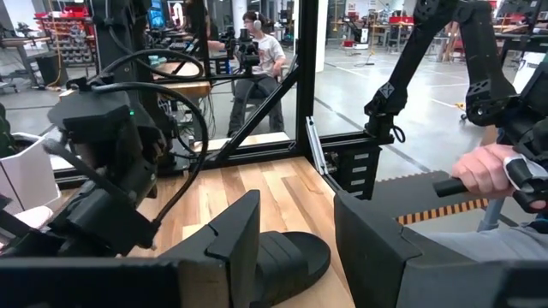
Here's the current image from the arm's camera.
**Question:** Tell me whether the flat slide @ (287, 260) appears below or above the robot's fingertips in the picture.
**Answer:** below

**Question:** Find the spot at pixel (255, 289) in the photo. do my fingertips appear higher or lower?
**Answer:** higher

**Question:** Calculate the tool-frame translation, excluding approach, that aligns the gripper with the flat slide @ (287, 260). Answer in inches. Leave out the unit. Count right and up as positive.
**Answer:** [0.2, -7.8]

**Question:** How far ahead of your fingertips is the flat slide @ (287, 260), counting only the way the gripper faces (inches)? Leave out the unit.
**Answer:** 7.9

